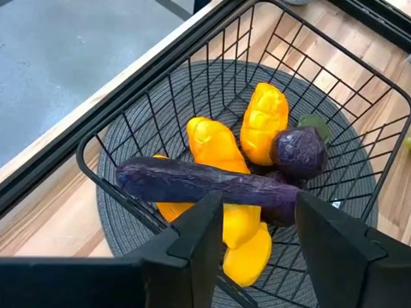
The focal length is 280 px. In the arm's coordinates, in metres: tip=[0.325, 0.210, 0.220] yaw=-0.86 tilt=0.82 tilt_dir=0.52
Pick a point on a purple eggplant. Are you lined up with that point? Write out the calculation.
Purple eggplant: at (211, 181)
Spot straight below the gripper: (208, 260)
Offset right in the picture ~ -0.010 m
Offset up in the picture ~ 0.056 m
Picture right, in the arm's axes = (cos(yaw), sin(yaw)) = (cos(-0.86), sin(-0.86)) = (0.652, -0.758)
Picture up, in the arm's axes = (-sin(yaw), cos(yaw)) = (0.758, 0.652)
Move = offset right * picture right + offset up * picture up = -0.010 * (0.652, -0.758) + 0.056 * (0.758, 0.652) = (0.036, 0.044) m
Target = tip + move = (0.325, 0.210) + (0.036, 0.044) = (0.361, 0.254) m
Length of the move = sqrt(0.036**2 + 0.044**2) = 0.057 m
Lined up (within 0.02 m)? 0.057 >= 0.02, so no
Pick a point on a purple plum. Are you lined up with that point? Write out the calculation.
Purple plum: at (300, 150)
Spot straight below the gripper: (208, 260)
Offset right in the picture ~ 0.081 m
Offset up in the picture ~ 0.102 m
Picture right, in the arm's axes = (cos(yaw), sin(yaw)) = (cos(-0.86), sin(-0.86)) = (0.652, -0.758)
Picture up, in the arm's axes = (-sin(yaw), cos(yaw)) = (0.758, 0.652)
Move = offset right * picture right + offset up * picture up = 0.081 * (0.652, -0.758) + 0.102 * (0.758, 0.652) = (0.130, 0.005) m
Target = tip + move = (0.325, 0.210) + (0.130, 0.005) = (0.455, 0.215) m
Length of the move = sqrt(0.130**2 + 0.005**2) = 0.130 m
Lined up (within 0.02 m)? 0.130 >= 0.02, so no
